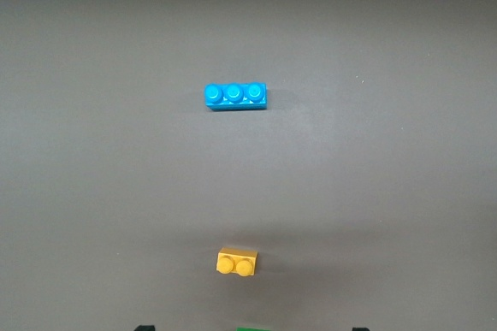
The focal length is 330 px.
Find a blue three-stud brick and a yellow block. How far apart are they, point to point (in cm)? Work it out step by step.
Blue three-stud brick: at (236, 96), depth ≈ 50.9 cm
Yellow block: at (233, 261), depth ≈ 54.3 cm
Gap in the image plane ≈ 25.9 cm
Depth gap = 54.3 − 50.9 = 3.4 cm
Straight-line distance = √(gap in the image plane² + depth gap²) = √(25.9² + 3.4²) = 26.1 cm
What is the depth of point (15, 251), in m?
0.59
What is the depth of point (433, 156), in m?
0.56
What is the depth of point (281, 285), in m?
0.59
